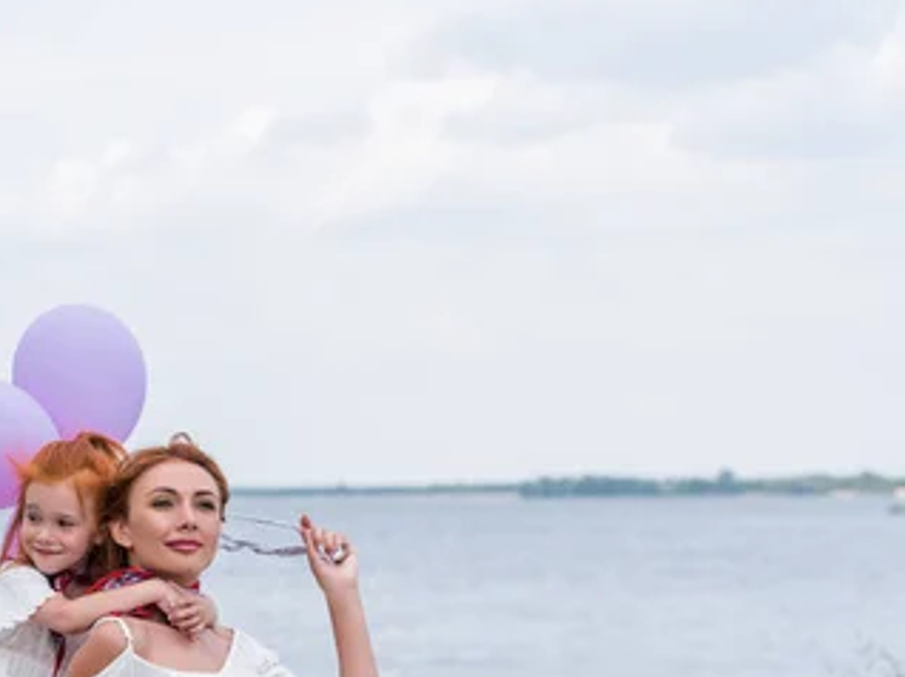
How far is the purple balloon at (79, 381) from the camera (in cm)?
417.2
